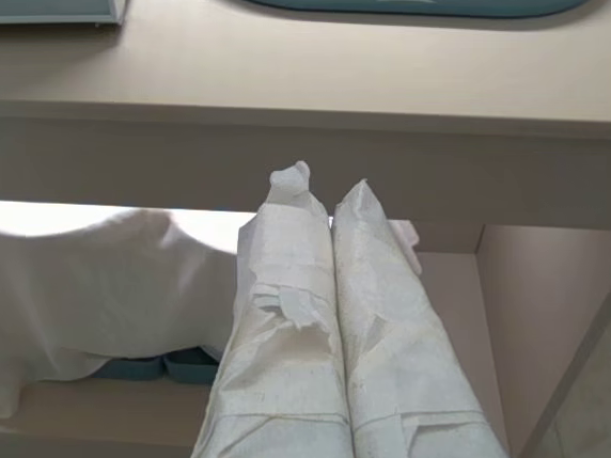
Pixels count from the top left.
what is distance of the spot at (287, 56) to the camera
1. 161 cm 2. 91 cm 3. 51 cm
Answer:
3.
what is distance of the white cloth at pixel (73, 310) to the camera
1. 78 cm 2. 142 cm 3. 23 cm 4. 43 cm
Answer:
1.
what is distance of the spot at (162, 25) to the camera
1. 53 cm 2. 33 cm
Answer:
1.
